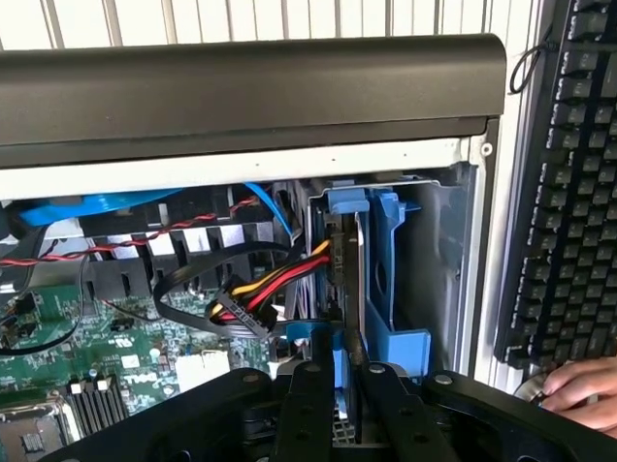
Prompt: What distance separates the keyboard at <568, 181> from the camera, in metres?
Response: ~0.312 metres

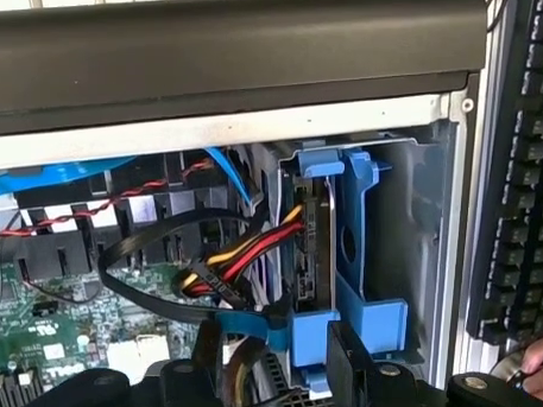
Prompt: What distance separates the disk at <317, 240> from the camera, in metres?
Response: ~0.202 metres

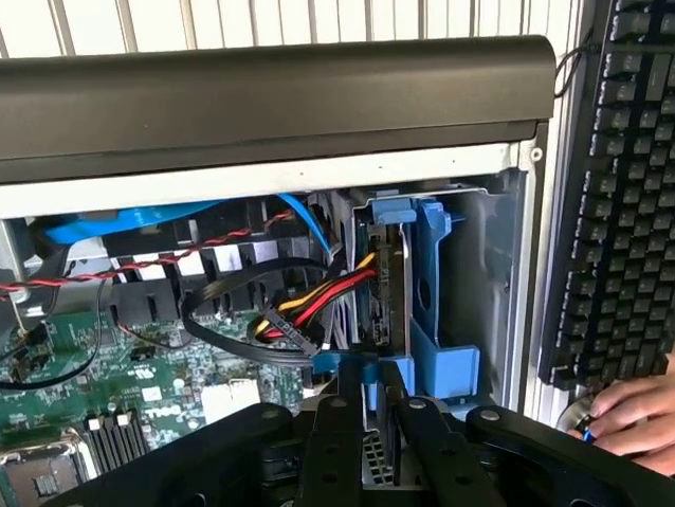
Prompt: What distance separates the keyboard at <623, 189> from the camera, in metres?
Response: ~0.328 metres

